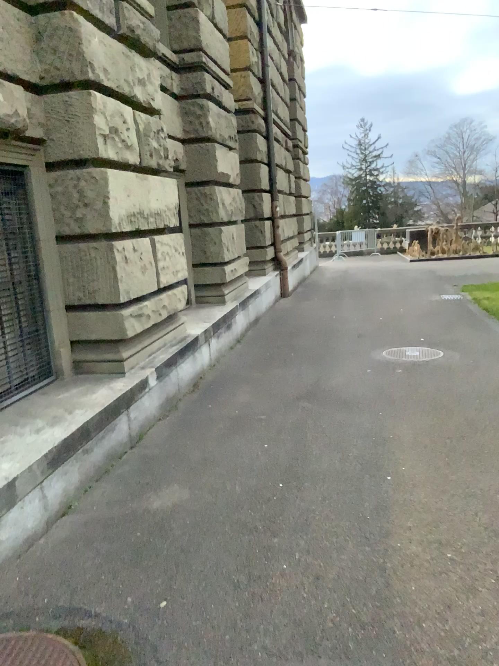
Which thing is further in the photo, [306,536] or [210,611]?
[306,536]

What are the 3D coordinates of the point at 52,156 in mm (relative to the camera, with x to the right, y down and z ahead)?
(-1373, -1184, 3867)

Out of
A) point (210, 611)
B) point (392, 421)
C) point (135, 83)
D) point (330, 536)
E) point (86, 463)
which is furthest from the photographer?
point (135, 83)

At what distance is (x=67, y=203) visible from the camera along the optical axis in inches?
158

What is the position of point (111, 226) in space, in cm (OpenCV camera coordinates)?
(-103, -75, 416)

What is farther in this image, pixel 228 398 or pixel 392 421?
pixel 228 398

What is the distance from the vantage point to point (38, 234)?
12.9 ft

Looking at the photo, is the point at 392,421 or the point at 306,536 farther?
the point at 392,421

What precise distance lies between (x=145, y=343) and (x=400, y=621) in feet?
10.6

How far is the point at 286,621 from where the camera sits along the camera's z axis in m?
2.12

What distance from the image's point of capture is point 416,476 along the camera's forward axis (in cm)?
327

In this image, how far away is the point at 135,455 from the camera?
12.1 ft

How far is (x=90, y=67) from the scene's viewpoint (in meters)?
3.87

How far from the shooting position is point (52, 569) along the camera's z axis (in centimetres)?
249

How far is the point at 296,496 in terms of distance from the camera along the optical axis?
3088 millimetres

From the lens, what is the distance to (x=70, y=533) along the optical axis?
2777 mm

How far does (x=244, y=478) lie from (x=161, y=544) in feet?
2.58

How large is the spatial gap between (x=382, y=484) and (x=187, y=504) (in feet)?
3.68

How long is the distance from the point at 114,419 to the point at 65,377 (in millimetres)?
690

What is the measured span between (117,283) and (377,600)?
111 inches

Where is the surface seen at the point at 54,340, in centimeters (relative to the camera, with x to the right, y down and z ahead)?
(-143, 11, 407)

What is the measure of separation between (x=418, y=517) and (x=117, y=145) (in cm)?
329

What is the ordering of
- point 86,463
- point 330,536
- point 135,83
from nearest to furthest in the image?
1. point 330,536
2. point 86,463
3. point 135,83
